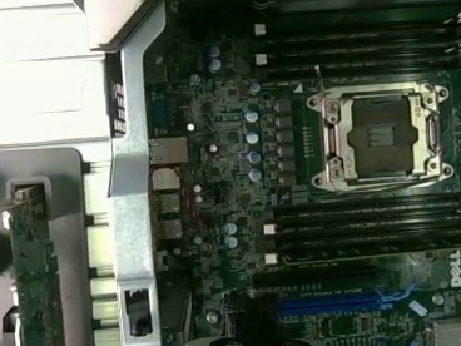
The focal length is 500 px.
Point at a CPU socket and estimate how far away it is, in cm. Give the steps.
Pixel: (381, 131)
Edges: (323, 141), (438, 134)
Size in the image = √((438 - 323)² + (141 - 134)²) = 115 px
Actual size ≈ 8.3 cm
Depth = focal length · actual size / size in the image = 500 · 8.3 / 115 = 36.1 cm
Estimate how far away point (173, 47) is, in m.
0.347
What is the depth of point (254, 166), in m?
0.349
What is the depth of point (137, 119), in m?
0.216
